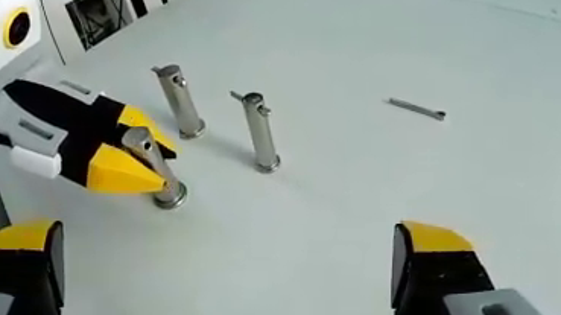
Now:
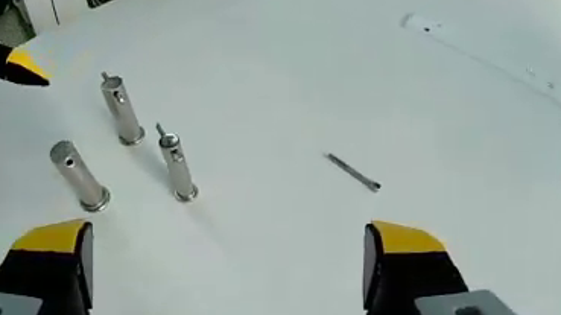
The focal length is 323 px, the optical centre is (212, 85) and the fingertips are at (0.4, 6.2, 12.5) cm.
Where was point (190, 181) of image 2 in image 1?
[273, 151]
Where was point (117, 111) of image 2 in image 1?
[177, 102]
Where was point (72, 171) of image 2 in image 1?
[150, 157]
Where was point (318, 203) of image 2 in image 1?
[396, 140]
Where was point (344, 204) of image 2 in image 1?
[420, 135]
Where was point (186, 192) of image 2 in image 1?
[268, 162]
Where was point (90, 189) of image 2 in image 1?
[168, 183]
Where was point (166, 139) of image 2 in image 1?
[250, 96]
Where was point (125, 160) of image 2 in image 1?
[193, 150]
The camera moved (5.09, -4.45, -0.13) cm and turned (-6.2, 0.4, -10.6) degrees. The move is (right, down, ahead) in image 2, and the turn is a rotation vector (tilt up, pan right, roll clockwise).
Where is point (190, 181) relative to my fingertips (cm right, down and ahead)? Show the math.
Same point in image 1: (273, 151)
Lens distortion: small
With the camera's turn undone = (273, 151) rotated by (6.2, -0.4, 10.6) degrees = (260, 125)
Parallax in x = 260 - 190 = 70 px
Pixels from centre = 260 - 212 = 48 px
Depth = (focal length * move right - pixels from centre * move ahead) / parallax = (323 * 5.09 - 48 * (-0.13)) / 70 = (1644.07 - (-6.24)) / 70 = 1650.31 / 70 = 23.6 cm
Right of the camera: about -1.6 cm
Down from the camera: about 7.3 cm
Offset = (right, down, depth) - fingertips = (-1.6, 7.3, 23.6) - (0.4, 6.2, 12.5) = (-2.0, 1.1, 11.1) cm
Between the fingers? no
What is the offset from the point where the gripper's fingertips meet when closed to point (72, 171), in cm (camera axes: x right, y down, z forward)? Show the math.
Same point in image 1: (150, 157)
Lens distortion: too large to triangulate
Depth: about 20.2 cm
Right of the camera: about -9.6 cm
Down from the camera: about 5.9 cm
Offset = (right, down, depth) - fingertips = (-9.6, 5.9, 20.2) - (0.4, 6.2, 12.5) = (-10.0, -0.3, 7.7) cm
Between the fingers? no
